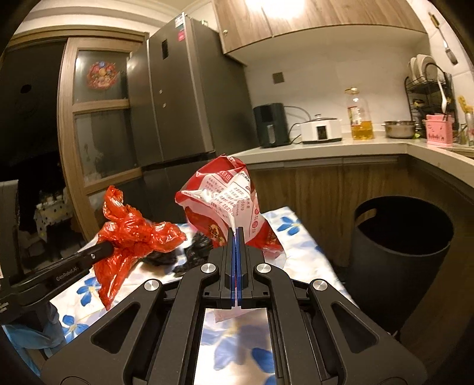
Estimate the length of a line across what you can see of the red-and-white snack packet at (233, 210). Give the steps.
Physical size: about 6.2 cm
Edge pixels: (196, 227), (257, 200)
Size in the image = sqrt((257 - 196)^2 + (227 - 200)^2) = 67 px
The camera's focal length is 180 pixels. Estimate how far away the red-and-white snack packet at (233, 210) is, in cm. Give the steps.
Depth = focal length * physical size / size in the image = 180 * 6.2 / 67 = 16.7 cm
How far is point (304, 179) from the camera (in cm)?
83.7
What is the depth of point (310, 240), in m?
0.374
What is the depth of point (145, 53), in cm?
91.4
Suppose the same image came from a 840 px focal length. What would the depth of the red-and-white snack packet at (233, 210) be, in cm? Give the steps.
Depth = focal length * physical size / size in the image = 840 * 6.2 / 67 = 77.7 cm
